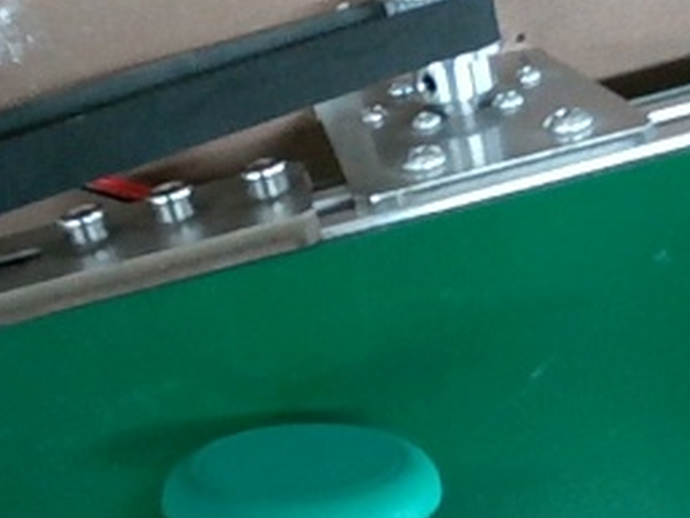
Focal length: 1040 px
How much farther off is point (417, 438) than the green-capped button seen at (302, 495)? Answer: 1.4 in
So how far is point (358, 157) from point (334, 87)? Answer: 0.5 in
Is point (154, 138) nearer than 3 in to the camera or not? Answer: No
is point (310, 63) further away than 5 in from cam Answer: Yes
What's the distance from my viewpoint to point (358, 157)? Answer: 6.8 in
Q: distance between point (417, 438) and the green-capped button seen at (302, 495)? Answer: 1.6 in
